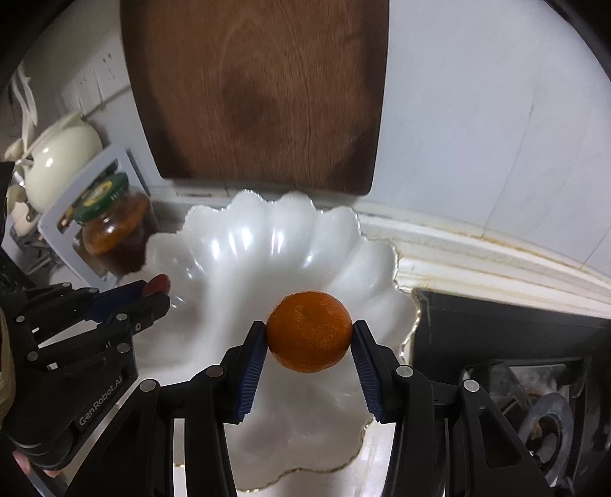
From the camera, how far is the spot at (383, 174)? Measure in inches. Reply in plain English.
The depth is 8.8 inches.
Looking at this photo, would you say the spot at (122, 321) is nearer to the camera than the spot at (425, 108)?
Yes
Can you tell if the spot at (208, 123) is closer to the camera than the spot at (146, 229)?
Yes
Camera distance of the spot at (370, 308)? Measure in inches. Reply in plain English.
Approximately 8.4 inches.
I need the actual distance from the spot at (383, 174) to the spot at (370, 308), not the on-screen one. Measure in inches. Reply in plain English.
5.3 inches or so.
